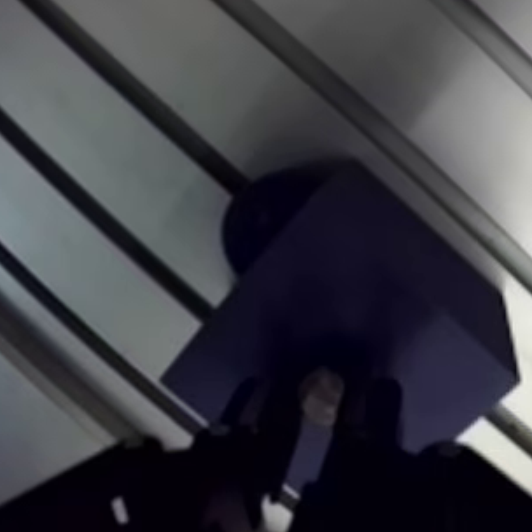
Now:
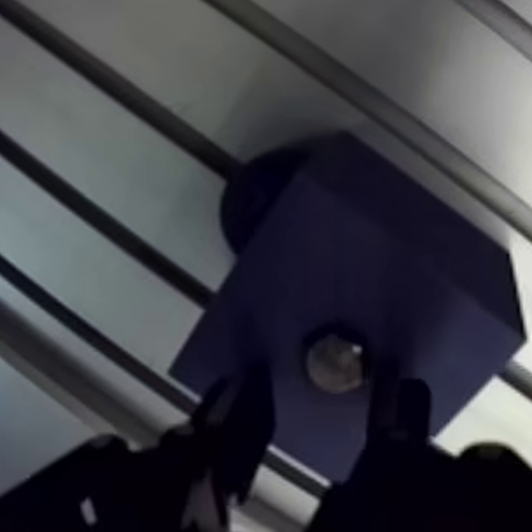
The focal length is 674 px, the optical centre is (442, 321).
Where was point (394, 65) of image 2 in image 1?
[393, 85]
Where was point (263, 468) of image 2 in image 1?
hidden
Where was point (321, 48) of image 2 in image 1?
[323, 60]
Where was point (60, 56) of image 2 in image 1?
[66, 39]
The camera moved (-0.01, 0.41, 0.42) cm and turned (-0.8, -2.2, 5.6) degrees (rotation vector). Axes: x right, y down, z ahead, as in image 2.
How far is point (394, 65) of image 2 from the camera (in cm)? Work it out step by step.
In image 1: (393, 85)
Lens distortion: too large to triangulate
Estimated depth ≈ 21.4 cm
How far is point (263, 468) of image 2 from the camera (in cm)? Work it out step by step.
In image 1: hidden, so can't triangulate
Estimated depth ≈ 28.7 cm
